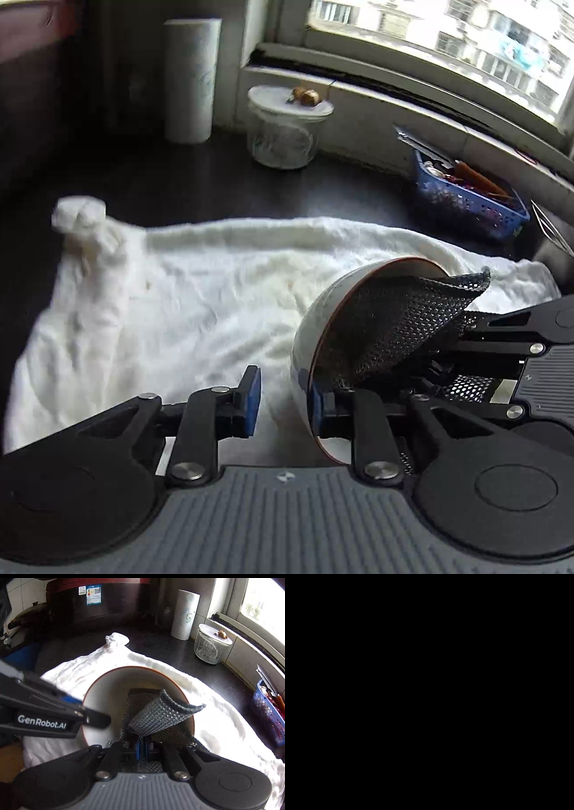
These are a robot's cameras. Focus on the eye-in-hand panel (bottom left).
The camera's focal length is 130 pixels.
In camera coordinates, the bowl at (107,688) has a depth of 4.8 inches.
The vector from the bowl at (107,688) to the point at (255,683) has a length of 14.7 inches.
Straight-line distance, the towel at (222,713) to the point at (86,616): 17.3 inches.
